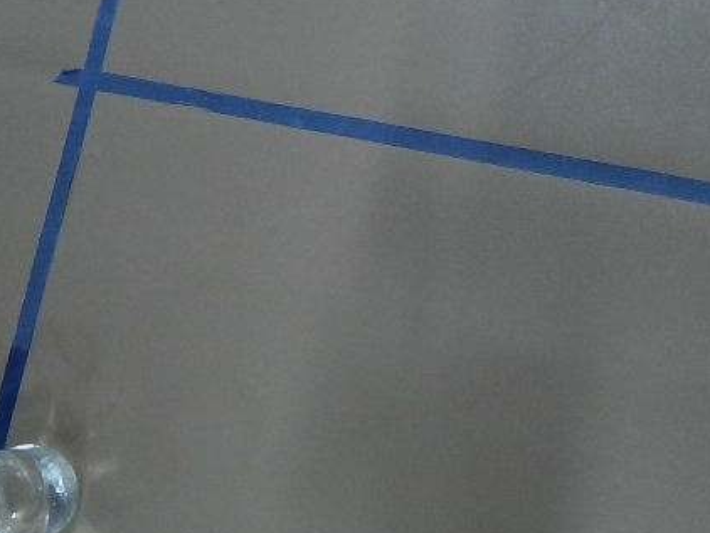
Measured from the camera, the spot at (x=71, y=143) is 16.0 in away.
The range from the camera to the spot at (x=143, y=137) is 15.6 in.
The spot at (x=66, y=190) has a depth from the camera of 15.9 in.
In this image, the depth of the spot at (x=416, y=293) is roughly 14.1 in.
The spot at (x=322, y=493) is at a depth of 14.1 in.
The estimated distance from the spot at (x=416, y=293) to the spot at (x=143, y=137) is 6.2 in.
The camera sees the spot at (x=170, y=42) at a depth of 15.7 in.
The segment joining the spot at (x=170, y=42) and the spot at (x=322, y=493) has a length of 9.1 in.
